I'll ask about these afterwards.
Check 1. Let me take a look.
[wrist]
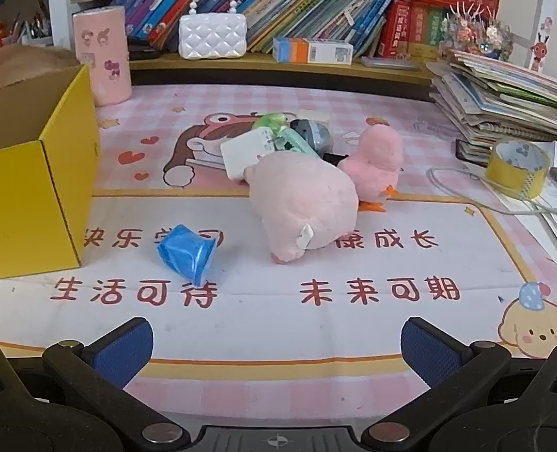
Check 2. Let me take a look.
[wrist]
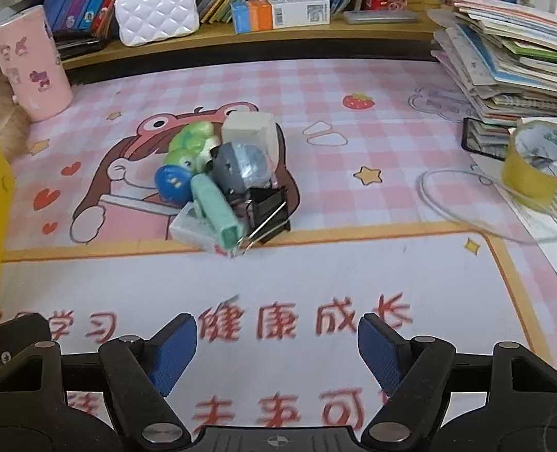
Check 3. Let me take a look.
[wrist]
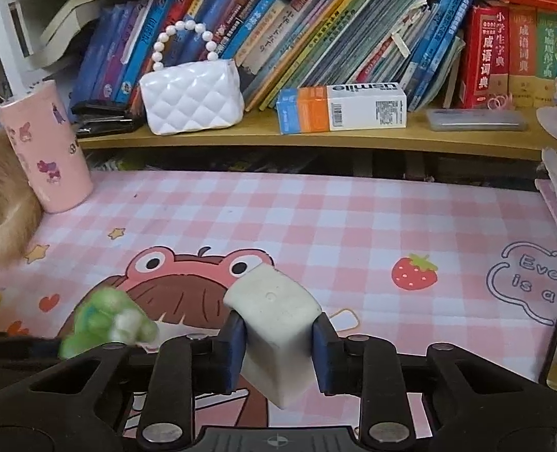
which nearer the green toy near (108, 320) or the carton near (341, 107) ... The green toy.
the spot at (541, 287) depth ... 259 millimetres.
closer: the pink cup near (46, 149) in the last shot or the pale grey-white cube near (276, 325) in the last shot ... The pale grey-white cube.
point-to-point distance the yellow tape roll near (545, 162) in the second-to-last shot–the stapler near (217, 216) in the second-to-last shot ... 329 millimetres.
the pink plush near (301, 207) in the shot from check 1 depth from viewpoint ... 278 millimetres.
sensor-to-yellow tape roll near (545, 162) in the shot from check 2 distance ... 326 millimetres.
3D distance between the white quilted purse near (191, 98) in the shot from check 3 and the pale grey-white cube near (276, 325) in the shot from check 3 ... 387 millimetres.
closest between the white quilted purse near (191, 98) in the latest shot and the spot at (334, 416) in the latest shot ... The spot at (334, 416) in the latest shot.
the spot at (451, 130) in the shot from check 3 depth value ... 396 millimetres.
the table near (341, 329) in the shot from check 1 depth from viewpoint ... 265 millimetres.
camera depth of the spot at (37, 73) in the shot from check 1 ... 486 millimetres.
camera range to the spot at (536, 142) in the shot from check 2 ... 316 millimetres.
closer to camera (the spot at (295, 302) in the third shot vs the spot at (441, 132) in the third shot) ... The spot at (295, 302) in the third shot.
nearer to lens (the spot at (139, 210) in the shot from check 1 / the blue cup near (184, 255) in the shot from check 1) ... The blue cup near (184, 255) in the shot from check 1.
